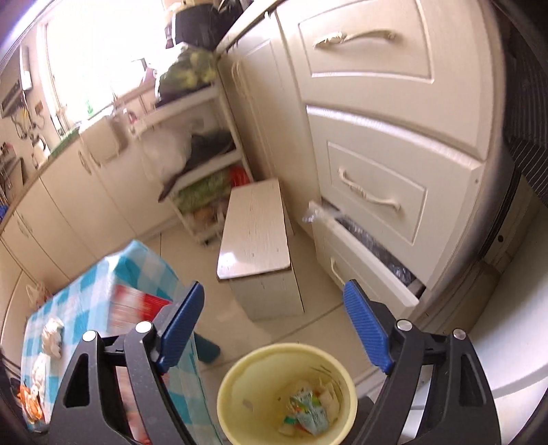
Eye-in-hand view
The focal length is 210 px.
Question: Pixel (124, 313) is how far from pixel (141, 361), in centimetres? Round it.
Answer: 28 centimetres

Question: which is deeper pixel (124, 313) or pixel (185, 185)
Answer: Pixel (185, 185)

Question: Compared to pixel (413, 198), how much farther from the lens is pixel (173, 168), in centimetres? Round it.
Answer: 46 centimetres

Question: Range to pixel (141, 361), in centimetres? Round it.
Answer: 5 centimetres

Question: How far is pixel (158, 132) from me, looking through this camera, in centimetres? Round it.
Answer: 63 centimetres

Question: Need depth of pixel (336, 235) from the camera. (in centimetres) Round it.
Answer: 42 centimetres

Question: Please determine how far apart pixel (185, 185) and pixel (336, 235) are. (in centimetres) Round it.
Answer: 60 centimetres

